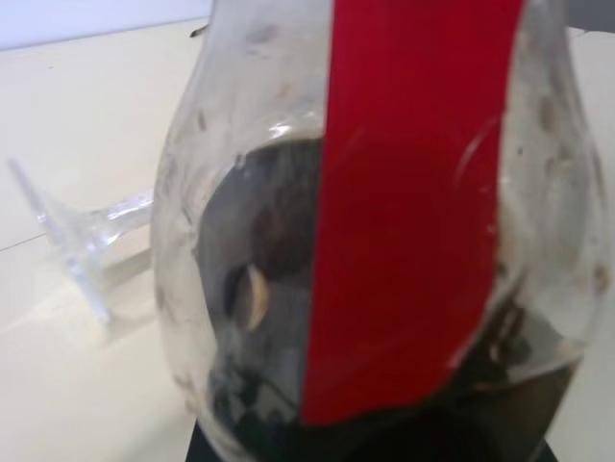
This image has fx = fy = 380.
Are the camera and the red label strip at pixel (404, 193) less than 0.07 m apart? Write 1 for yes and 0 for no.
0
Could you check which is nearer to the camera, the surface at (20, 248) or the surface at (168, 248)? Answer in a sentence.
The surface at (168, 248) is in front.
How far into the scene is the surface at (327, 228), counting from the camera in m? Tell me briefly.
Roughly 0.092 m from the viewpoint.
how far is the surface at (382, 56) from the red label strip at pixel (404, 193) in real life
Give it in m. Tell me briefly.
About 0.046 m.
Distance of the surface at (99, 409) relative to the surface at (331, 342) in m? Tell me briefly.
Just about 0.105 m.
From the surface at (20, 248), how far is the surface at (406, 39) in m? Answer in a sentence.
They're about 0.202 m apart.
